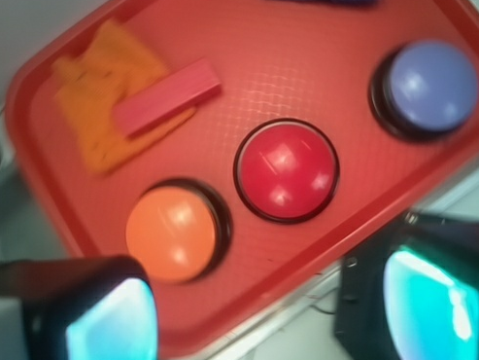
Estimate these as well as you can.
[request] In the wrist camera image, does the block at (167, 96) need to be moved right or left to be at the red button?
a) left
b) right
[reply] b)
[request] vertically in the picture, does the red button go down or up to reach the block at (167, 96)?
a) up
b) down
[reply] a)
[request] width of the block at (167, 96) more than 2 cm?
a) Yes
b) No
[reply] a)
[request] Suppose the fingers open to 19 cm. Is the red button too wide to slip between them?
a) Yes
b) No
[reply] b)
